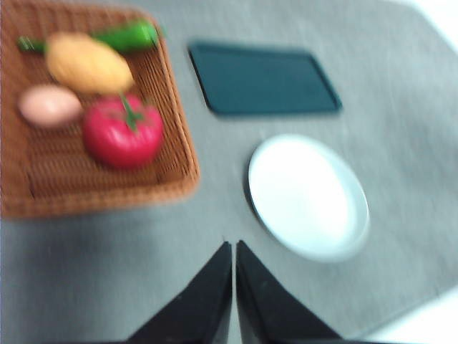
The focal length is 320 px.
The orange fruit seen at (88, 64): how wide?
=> about 6.4 cm
